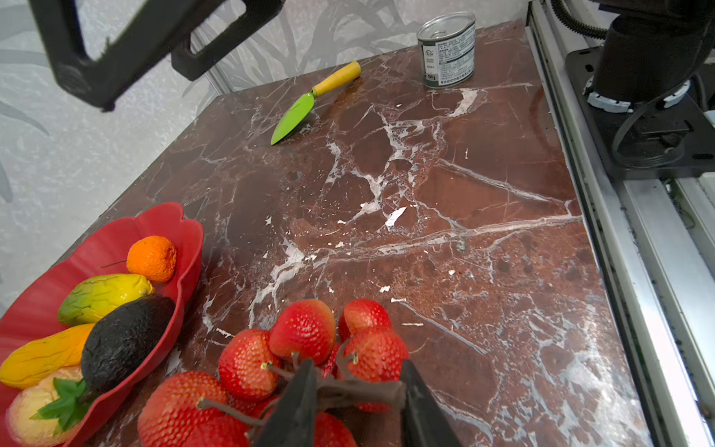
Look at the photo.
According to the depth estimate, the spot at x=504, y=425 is 15 cm from the camera.
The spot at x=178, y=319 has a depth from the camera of 22 cm.
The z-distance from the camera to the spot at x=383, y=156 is 33 cm.
